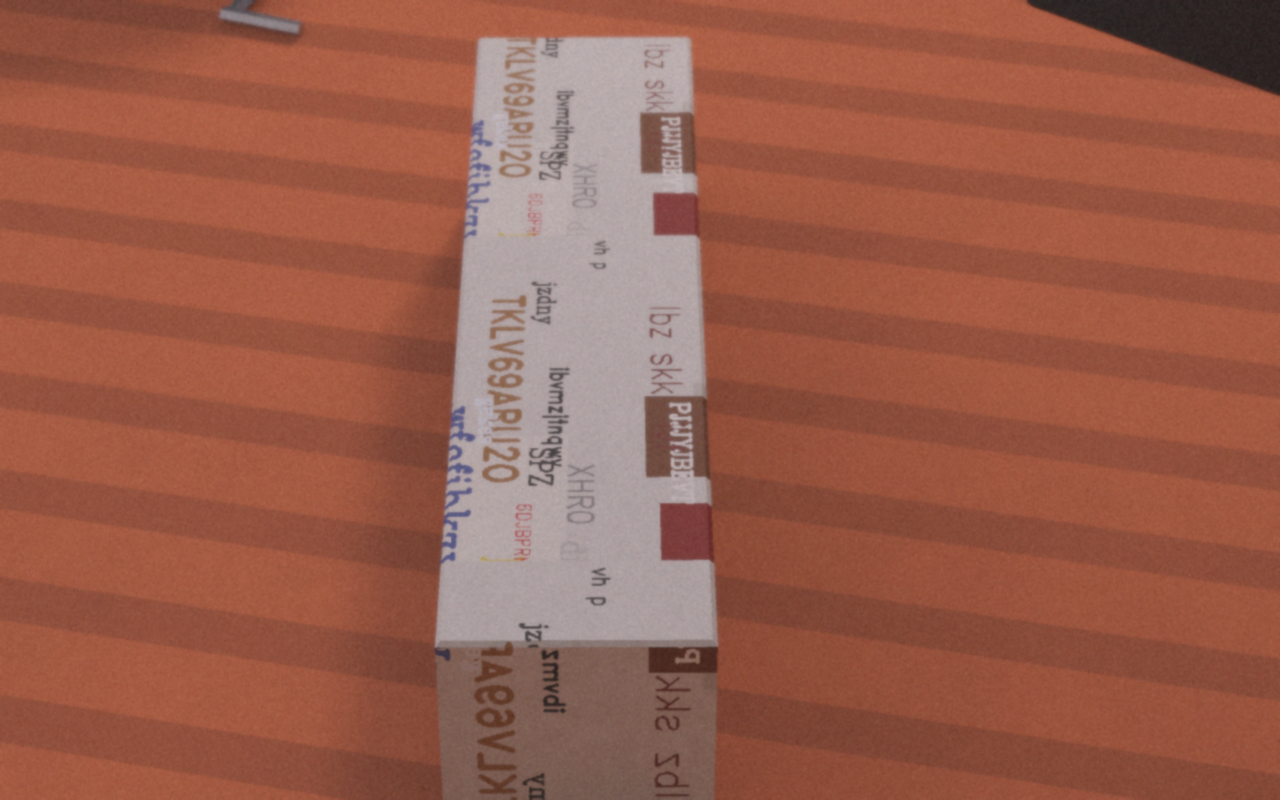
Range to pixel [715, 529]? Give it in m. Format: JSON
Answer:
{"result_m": 0.548}
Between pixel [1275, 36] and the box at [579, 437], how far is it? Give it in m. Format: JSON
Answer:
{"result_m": 0.139}
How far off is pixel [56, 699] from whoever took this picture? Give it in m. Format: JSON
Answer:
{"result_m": 0.510}
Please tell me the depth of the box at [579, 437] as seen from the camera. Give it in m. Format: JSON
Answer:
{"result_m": 0.509}
